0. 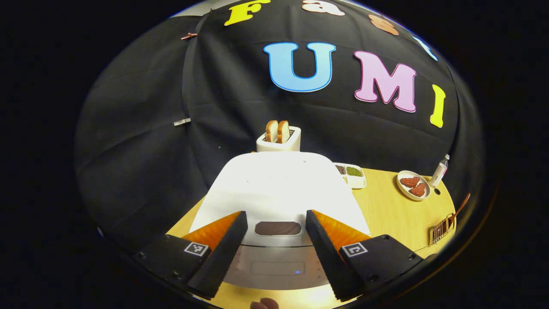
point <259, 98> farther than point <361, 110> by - 9.8 centimetres
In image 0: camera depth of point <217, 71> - 53.0 centimetres
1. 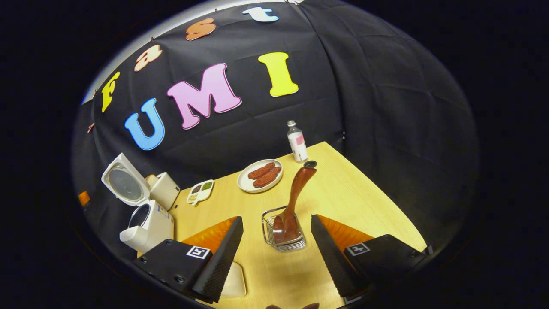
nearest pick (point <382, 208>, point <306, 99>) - point <382, 208>
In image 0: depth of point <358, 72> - 39.2 centimetres
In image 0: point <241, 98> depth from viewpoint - 59.5 centimetres
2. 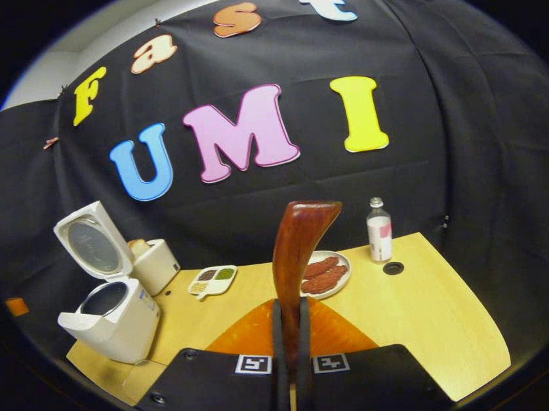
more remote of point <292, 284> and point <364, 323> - point <364, 323>
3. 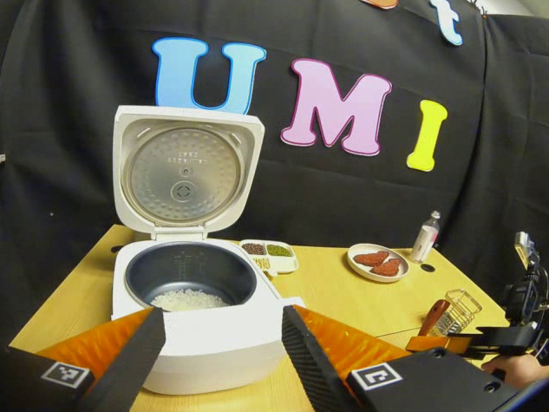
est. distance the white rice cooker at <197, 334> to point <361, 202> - 81.7 centimetres
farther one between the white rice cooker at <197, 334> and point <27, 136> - point <27, 136>
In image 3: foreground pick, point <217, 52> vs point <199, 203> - point <199, 203>
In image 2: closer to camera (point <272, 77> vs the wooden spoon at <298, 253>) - the wooden spoon at <298, 253>
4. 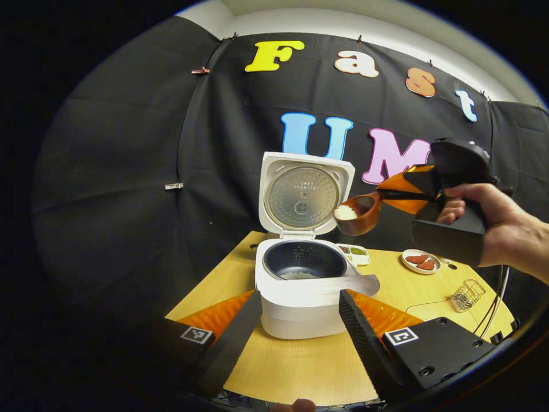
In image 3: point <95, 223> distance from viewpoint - 75.0 centimetres
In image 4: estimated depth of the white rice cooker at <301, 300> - 24.4 centimetres
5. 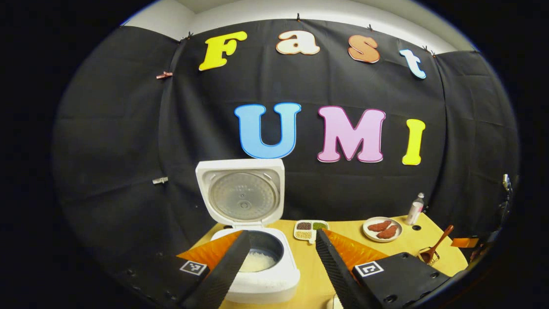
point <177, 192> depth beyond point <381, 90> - 19.8 centimetres
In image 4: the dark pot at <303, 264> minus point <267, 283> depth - 24.0 centimetres
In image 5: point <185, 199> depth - 82.6 centimetres
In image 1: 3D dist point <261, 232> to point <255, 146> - 52.7 centimetres
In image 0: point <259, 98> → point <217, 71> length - 30.0 centimetres
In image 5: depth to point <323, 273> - 35.4 centimetres
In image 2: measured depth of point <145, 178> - 72.7 centimetres
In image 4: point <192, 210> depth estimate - 89.2 centimetres
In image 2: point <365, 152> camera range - 63.0 centimetres
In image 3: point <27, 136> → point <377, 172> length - 115.9 centimetres
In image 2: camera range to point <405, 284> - 37.0 centimetres
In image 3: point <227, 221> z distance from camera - 51.2 centimetres
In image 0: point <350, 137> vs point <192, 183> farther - point <192, 183>
